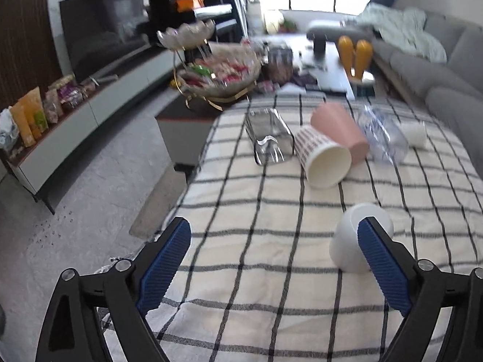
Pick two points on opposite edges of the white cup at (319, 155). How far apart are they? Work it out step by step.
True size ~ 6.3 cm
Opposite edges: (307, 177), (330, 139)
Apparent size = sqrt((330 - 307)**2 + (177 - 139)**2) = 44 px
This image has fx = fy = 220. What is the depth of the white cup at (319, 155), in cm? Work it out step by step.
Distance = focal length * true size / apparent size = 220 * 6.3 / 44 = 31.5 cm
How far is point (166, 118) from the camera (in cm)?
69.2
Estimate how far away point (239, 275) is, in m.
0.23
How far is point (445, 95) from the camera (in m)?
0.85
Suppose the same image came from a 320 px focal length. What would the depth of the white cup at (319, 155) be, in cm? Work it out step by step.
Distance = focal length * true size / apparent size = 320 * 6.3 / 44 = 45.8 cm
